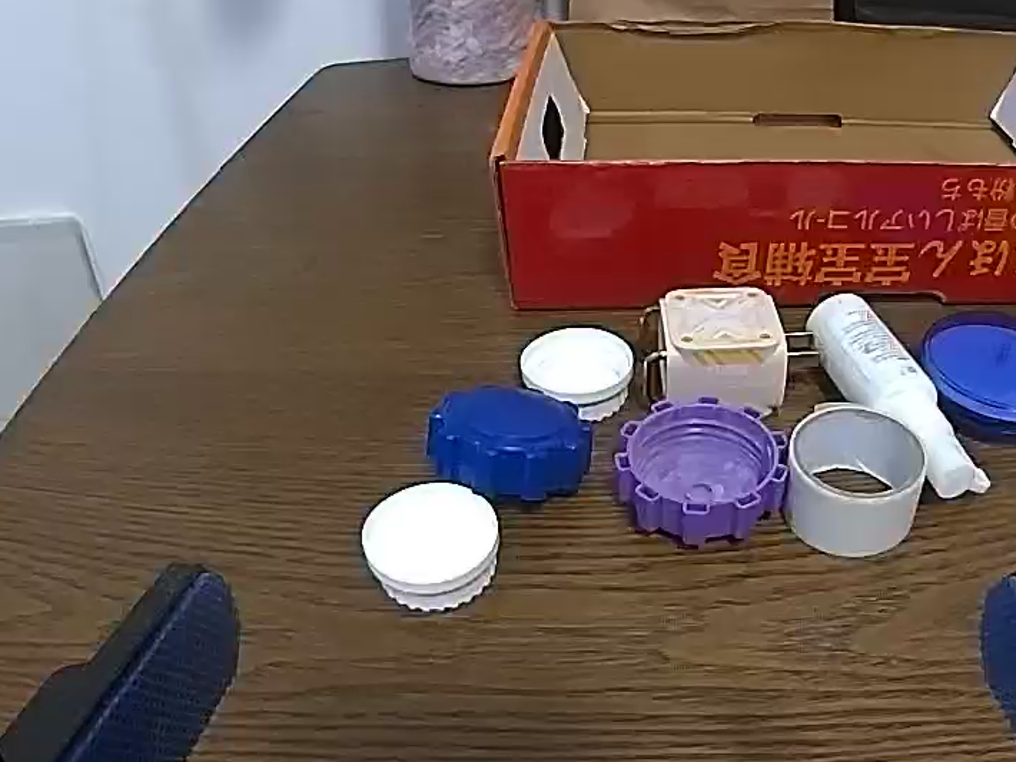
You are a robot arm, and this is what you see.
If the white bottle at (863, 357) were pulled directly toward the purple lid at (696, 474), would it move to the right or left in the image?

left

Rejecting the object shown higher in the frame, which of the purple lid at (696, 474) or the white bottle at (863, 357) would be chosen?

the purple lid

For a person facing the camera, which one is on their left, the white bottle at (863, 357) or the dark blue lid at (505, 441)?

the white bottle

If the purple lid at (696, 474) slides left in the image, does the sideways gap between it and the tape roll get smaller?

no

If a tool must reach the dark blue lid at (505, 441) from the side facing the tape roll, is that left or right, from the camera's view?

right

